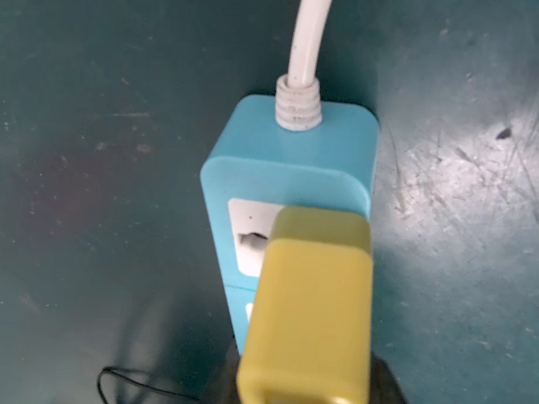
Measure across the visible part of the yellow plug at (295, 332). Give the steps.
True span ≈ 2.3 cm
Edge pixels: (250, 323), (370, 349)
Span in pixels = √((370 - 250)² + (349 - 323)²) = 123 px
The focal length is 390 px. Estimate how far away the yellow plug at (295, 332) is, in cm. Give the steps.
Distance = focal length · true span / span in pixels = 390 · 2.3 / 123 = 7.3 cm
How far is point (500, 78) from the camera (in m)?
0.11
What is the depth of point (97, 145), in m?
0.17
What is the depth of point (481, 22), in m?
0.10
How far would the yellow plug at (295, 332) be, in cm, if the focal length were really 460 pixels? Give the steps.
Distance = focal length · true span / span in pixels = 460 · 2.3 / 123 = 8.6 cm
